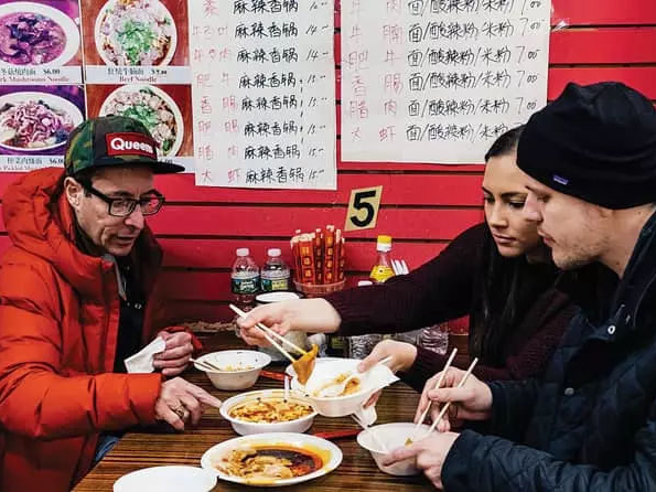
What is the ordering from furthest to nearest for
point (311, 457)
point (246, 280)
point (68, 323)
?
1. point (246, 280)
2. point (68, 323)
3. point (311, 457)

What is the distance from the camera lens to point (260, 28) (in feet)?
9.73

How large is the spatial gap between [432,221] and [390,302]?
646 millimetres

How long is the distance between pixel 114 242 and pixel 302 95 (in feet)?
3.22

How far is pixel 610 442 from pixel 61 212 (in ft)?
5.98

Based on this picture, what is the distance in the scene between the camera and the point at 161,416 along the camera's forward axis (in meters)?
1.97

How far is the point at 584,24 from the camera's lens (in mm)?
2795

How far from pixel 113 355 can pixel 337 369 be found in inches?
32.4

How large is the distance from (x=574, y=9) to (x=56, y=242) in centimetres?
205

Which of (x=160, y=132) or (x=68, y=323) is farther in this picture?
(x=160, y=132)

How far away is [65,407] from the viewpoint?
2.02m

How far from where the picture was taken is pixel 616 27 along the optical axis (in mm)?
2785

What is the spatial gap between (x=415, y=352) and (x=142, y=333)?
3.54 feet

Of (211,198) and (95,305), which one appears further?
(211,198)

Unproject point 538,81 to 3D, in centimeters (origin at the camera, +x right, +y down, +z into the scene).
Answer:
(81, -64, 284)

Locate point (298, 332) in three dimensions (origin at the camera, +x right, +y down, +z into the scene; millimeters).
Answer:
(-98, 285, 2430)

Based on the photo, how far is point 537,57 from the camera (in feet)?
9.26

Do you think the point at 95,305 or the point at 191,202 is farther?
the point at 191,202

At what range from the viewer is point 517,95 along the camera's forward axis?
112 inches

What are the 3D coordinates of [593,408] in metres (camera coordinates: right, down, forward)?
(0.54, 0.33, 1.50)

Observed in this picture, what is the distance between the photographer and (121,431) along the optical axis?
240 centimetres

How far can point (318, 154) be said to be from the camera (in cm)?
301

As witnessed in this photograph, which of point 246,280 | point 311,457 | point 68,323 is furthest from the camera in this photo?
point 246,280
